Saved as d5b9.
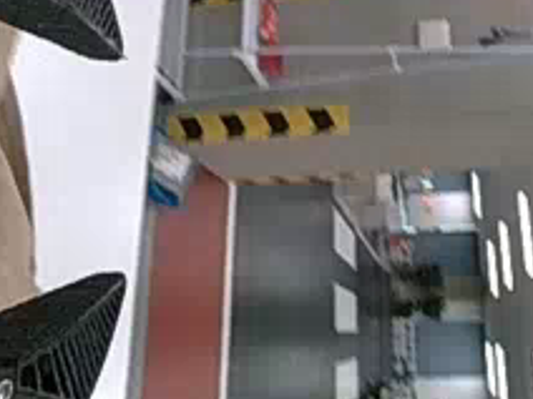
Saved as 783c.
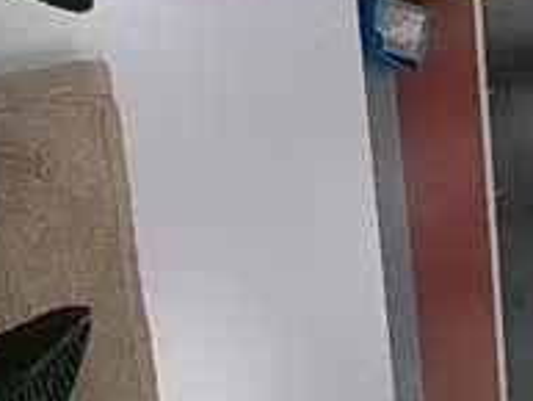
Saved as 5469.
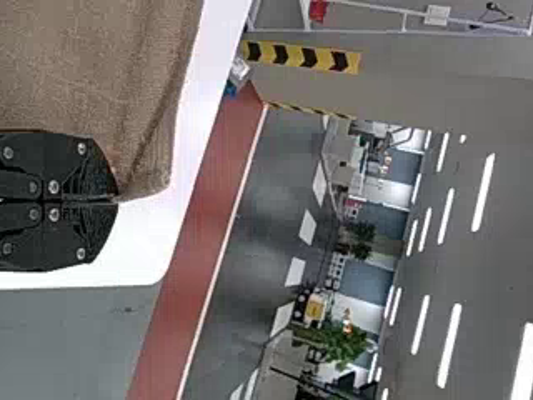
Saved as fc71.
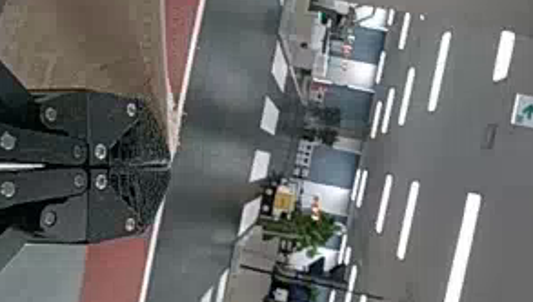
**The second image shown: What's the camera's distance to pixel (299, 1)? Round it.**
0.4 meters

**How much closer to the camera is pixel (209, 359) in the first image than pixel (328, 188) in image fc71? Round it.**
11.0 meters

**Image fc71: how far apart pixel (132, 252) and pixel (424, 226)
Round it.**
4.0 meters

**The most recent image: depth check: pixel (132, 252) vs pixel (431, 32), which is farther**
pixel (431, 32)

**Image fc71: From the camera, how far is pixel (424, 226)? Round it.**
5.3 meters

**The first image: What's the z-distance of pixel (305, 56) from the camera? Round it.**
2.3 meters

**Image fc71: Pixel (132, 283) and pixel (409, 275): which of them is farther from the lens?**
pixel (409, 275)

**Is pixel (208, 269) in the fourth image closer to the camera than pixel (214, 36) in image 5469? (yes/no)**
no

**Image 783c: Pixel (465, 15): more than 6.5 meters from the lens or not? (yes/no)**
no

